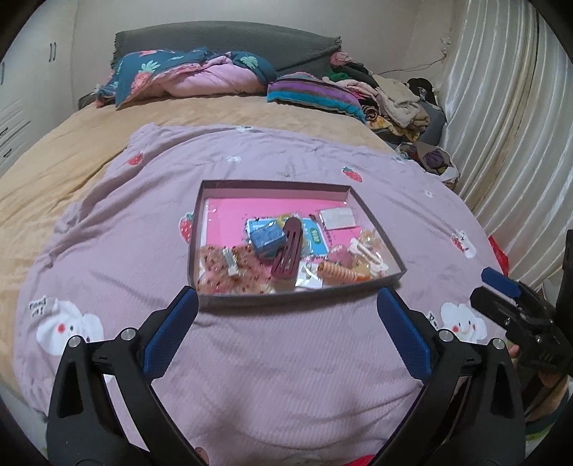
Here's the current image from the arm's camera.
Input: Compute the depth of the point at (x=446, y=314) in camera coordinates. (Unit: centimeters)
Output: The depth is 28.6cm.
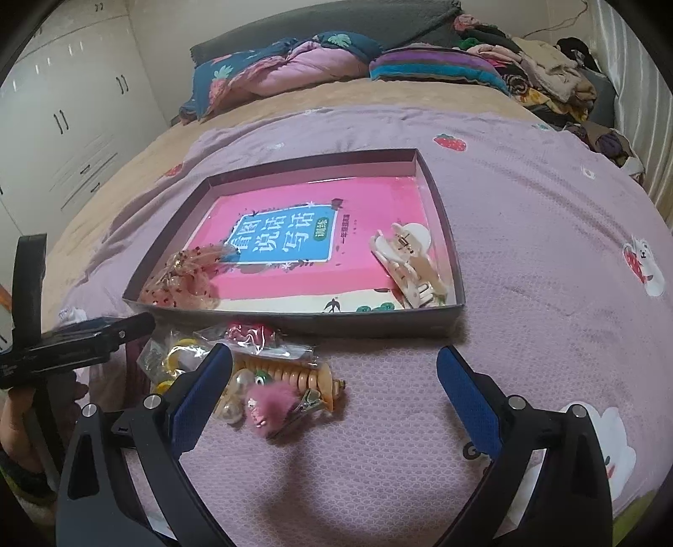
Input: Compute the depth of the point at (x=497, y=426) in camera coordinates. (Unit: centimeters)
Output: The depth is 5.8cm.
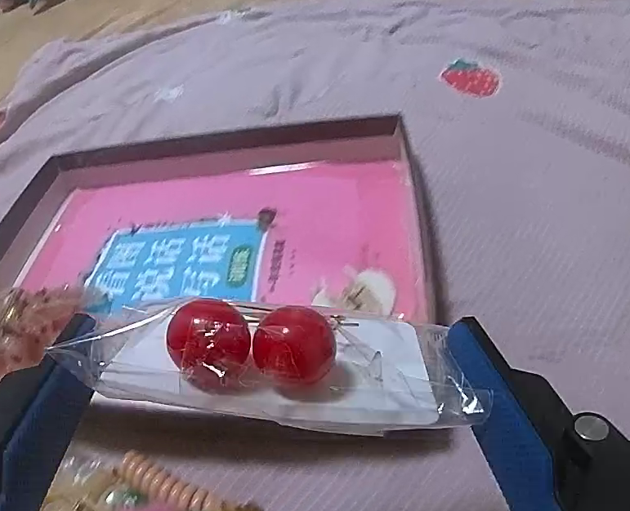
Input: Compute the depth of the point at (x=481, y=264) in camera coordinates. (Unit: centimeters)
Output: The depth is 28.8cm.
